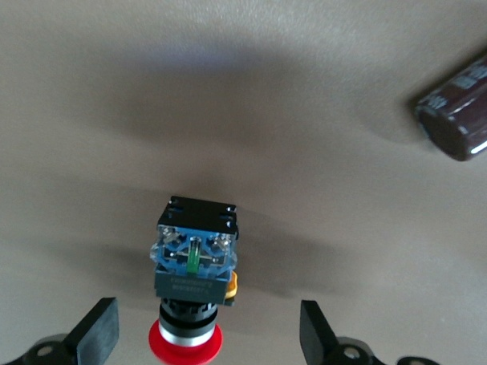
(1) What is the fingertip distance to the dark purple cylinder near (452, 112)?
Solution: About 138 millimeters.
